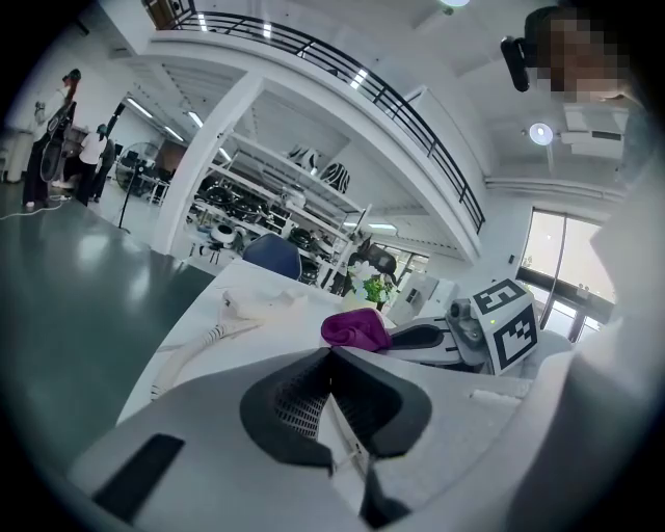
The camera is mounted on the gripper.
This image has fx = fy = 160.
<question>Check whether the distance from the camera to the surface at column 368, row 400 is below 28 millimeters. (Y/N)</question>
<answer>N.</answer>
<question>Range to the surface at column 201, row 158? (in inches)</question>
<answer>Its depth is about 45.2 inches.</answer>
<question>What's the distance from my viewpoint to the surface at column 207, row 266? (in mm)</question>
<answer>It's 1975 millimeters away.</answer>
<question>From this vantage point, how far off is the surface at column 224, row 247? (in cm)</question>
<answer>That's 163.5 centimeters.</answer>
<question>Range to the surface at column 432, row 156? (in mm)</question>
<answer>The camera is 2140 millimeters from the surface at column 432, row 156.</answer>
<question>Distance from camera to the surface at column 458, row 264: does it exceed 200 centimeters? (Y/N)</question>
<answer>Y.</answer>
